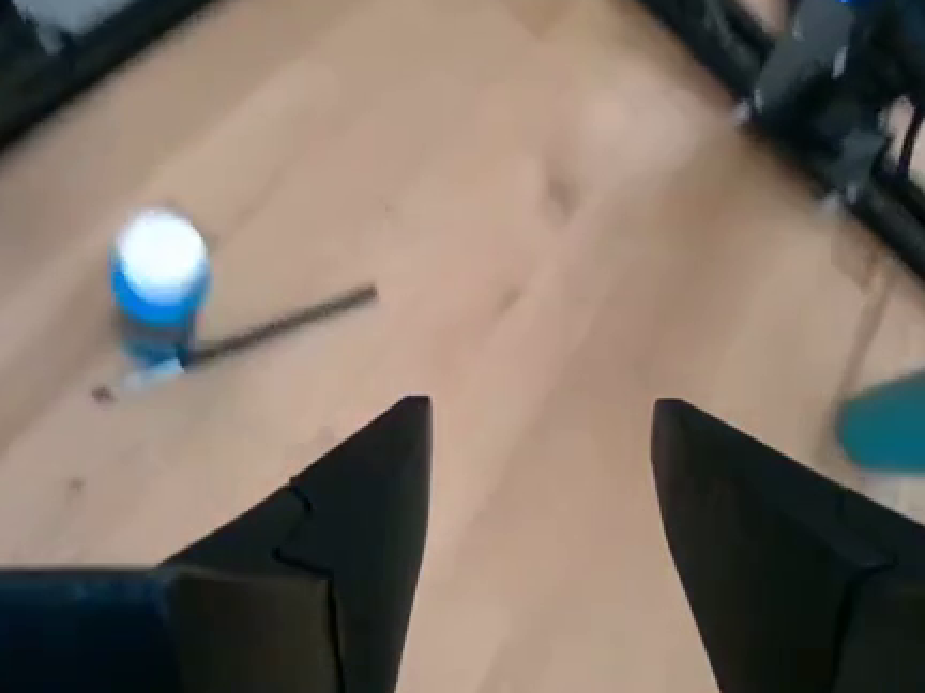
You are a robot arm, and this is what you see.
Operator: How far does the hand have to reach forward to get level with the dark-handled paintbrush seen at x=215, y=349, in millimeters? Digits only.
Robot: 199
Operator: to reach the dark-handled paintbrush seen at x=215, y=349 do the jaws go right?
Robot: no
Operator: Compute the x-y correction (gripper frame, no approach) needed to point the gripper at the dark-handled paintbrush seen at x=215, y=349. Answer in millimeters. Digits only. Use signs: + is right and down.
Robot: -136, 75
